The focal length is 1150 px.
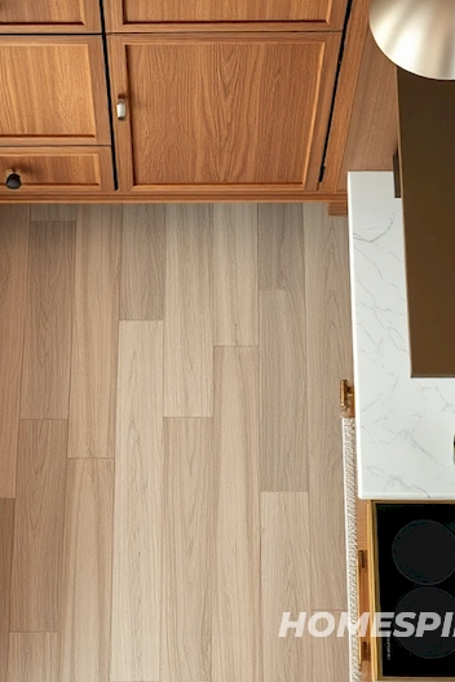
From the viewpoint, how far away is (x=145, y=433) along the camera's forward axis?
10.4ft

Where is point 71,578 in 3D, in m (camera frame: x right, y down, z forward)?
(-0.41, 0.62, 3.02)

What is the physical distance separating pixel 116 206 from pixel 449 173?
64.7 inches

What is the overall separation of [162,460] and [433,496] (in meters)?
0.82

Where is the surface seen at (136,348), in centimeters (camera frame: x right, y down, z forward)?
(-26, 2, 329)

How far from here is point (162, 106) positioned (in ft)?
9.69

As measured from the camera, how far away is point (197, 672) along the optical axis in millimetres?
2927

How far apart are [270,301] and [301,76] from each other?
2.39ft

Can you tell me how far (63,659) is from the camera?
2.93 metres

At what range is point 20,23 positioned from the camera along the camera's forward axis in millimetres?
2650

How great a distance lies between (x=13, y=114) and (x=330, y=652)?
1608mm

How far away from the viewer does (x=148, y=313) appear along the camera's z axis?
333cm

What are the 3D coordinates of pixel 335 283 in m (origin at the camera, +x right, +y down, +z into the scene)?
(0.32, -0.17, 3.37)

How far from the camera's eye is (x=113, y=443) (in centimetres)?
317

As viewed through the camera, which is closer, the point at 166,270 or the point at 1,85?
the point at 1,85

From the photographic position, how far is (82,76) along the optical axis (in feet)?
9.29

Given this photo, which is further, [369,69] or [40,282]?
[40,282]

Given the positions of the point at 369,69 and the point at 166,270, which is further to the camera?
the point at 166,270

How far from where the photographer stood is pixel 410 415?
9.04 feet

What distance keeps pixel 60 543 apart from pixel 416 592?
38.8 inches

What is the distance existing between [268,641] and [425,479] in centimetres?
64
